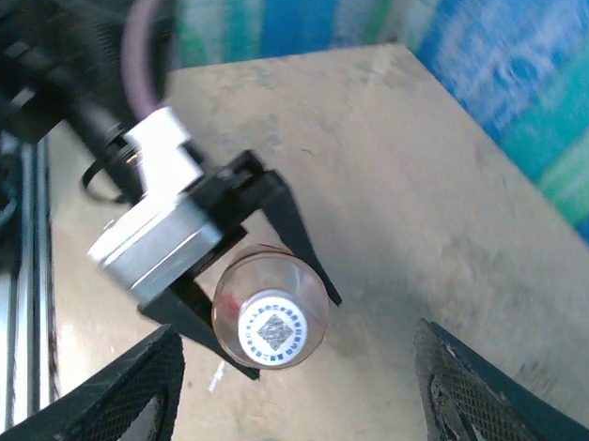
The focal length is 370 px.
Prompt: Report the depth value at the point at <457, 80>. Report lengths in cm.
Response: 71.7

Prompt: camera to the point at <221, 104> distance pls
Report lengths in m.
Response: 0.623

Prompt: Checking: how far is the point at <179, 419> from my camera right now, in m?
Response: 0.359

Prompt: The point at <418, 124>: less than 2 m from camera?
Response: Yes

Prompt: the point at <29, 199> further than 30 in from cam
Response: No

